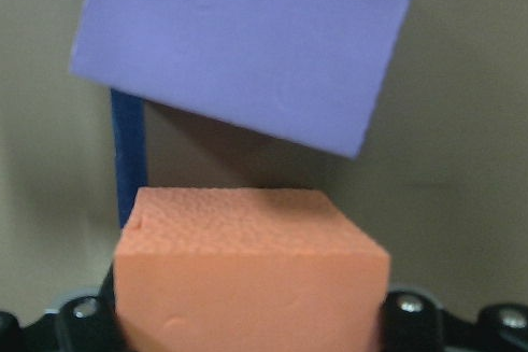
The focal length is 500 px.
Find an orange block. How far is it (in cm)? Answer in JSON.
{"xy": [250, 290], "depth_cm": 10.5}
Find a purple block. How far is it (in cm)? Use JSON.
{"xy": [247, 1], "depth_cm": 9.6}
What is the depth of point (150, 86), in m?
0.098
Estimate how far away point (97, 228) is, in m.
0.168
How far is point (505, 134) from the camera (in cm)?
16.5
